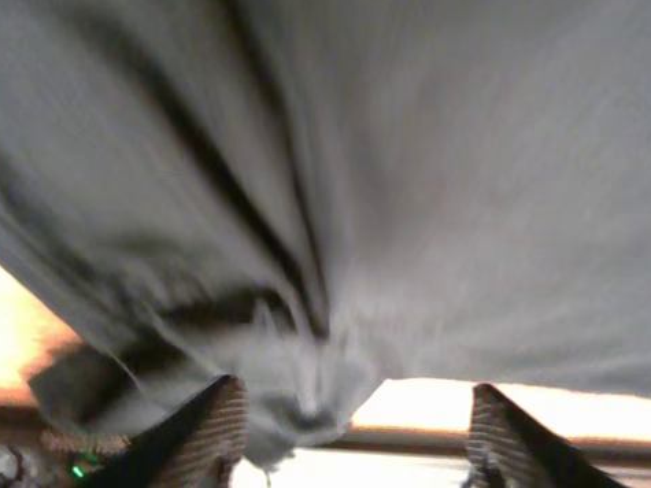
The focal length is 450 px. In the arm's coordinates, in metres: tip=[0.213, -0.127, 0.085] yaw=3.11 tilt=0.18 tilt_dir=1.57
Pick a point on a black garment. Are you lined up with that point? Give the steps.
Black garment: pixel (324, 195)
Where the gripper would land: (358, 185)
Gap right in the image ≈ -0.014 m
Gap up in the image ≈ -0.004 m
Image right, in the arm's axes = (cos(yaw), sin(yaw)) = (cos(3.11), sin(3.11)) = (-1.000, 0.032)
Image up, in the arm's axes = (-sin(yaw), cos(yaw)) = (-0.032, -1.000)
Move = gap right · image right + gap up · image up = -0.014 · (-1.000, 0.032) + (-0.004) · (-0.032, -1.000) = (0.014, 0.004) m
New position = tip + move = (0.213, -0.127) + (0.014, 0.004) = (0.227, -0.123) m
Length of the move = √(0.014² + 0.004²) = 0.015 m
Lined up (within 0.02 m)? 0.015 < 0.02, so yes
